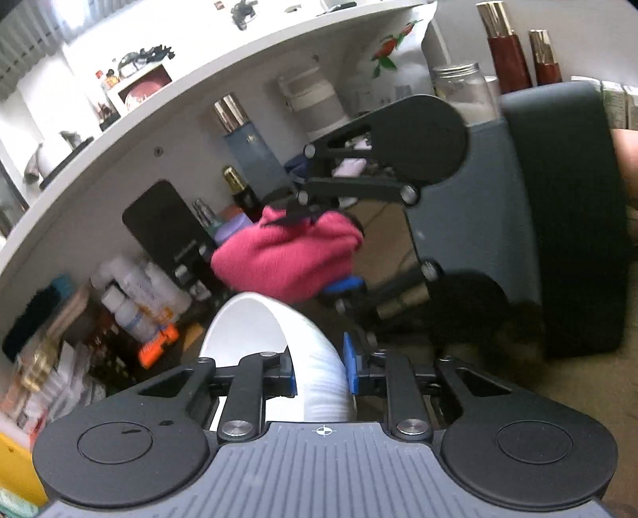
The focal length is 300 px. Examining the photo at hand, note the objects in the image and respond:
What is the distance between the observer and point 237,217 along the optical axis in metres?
0.34

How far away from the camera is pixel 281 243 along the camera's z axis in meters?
0.19

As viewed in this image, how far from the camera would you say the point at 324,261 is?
190 millimetres

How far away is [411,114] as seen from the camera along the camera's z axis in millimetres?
123

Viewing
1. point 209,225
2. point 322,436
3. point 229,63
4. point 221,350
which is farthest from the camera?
point 209,225

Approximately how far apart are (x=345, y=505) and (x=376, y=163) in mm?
140

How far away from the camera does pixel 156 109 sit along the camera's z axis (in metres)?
0.21

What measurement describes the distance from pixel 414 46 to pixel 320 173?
1.001 feet

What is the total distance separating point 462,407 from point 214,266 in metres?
0.18

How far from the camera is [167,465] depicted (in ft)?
0.14

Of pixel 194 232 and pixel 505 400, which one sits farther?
pixel 194 232

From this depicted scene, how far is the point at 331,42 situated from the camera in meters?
0.43

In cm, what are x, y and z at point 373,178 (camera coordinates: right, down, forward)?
(2.5, -4.7, 14.8)

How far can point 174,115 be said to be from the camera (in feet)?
1.18

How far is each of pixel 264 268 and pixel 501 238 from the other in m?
0.14

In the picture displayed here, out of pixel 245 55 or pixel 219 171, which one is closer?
pixel 245 55

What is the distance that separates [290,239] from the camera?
19.4 centimetres

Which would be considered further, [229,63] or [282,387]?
[229,63]

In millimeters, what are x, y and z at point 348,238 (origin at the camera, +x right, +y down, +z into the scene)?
(15, -21, 198)

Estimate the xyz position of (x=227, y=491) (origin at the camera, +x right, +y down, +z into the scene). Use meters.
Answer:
(-0.017, 0.038, 0.039)

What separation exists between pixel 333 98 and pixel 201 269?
1.087ft

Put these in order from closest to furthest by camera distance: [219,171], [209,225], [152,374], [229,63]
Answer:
[229,63] < [152,374] < [209,225] < [219,171]

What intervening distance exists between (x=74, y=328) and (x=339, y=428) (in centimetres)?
42.1
